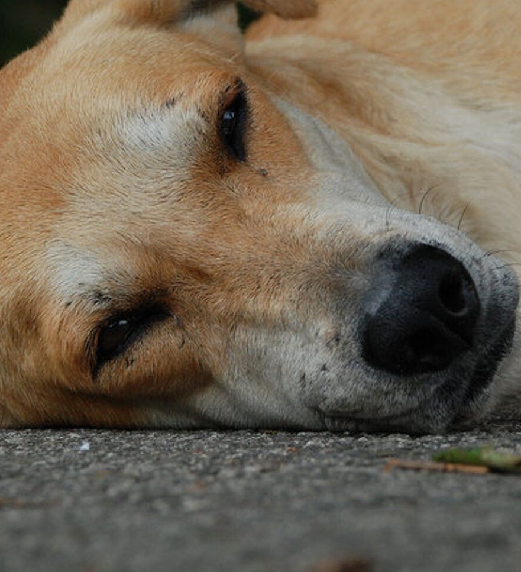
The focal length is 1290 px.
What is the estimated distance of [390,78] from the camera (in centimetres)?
421

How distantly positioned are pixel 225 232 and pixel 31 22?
860 centimetres

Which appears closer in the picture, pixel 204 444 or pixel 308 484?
pixel 308 484

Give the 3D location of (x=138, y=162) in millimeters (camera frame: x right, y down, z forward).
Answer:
(-314, -317, 3309)

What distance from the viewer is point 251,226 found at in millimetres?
3211

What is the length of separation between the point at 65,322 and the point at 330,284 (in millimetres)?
734

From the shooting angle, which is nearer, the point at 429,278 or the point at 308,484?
the point at 308,484

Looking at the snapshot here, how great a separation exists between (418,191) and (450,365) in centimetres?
99

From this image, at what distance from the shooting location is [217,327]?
326 centimetres

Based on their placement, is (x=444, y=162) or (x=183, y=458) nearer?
(x=183, y=458)

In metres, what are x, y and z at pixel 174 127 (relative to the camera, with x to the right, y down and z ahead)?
(-0.22, -0.41, 3.35)

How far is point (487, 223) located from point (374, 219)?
0.86 meters

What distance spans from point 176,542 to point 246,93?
1.83 metres

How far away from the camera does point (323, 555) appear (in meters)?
1.88

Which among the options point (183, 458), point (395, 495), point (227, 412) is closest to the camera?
point (395, 495)

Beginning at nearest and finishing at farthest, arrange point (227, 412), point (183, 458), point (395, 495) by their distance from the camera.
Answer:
point (395, 495), point (183, 458), point (227, 412)

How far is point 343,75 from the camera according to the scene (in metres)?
4.18

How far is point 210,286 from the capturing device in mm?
3212

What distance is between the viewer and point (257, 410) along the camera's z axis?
3.36 meters

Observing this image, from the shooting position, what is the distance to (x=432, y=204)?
3.88 meters

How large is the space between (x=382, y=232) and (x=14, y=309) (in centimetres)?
105

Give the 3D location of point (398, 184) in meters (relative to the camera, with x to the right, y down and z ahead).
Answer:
(0.41, -0.31, 3.88)

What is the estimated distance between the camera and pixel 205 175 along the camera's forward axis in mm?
3305
